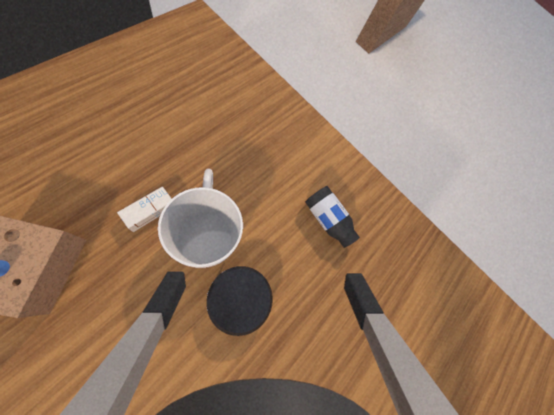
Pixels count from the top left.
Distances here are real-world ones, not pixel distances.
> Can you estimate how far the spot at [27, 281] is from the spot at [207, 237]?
194 millimeters
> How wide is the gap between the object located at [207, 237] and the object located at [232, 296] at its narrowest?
12 millimeters
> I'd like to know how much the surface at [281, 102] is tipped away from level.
0°
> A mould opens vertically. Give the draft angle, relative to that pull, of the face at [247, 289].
90°
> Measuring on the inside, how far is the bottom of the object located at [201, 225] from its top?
77 millimeters
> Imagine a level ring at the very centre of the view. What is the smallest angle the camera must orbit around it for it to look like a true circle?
22°
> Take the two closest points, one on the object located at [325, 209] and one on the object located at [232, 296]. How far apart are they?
121 millimeters
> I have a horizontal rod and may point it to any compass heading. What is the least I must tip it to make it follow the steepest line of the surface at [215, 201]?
85°
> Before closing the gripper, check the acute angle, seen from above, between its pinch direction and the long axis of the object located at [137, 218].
40°
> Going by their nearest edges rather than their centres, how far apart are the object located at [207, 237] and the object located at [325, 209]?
118 millimeters
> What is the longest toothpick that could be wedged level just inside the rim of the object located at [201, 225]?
90 millimeters
